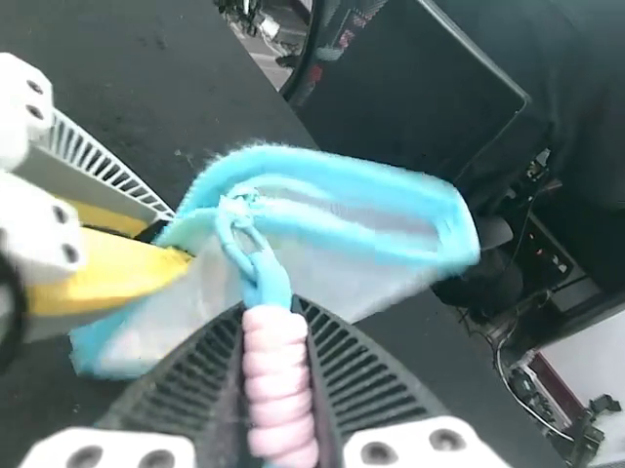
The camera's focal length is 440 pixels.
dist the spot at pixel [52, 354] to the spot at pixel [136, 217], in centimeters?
14 cm
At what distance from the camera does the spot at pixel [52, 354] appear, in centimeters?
27 cm
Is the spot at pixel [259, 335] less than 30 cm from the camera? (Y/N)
Y
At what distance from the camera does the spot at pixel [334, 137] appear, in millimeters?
761 mm
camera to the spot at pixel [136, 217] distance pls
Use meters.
0.20 m
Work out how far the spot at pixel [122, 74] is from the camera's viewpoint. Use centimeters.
44 cm
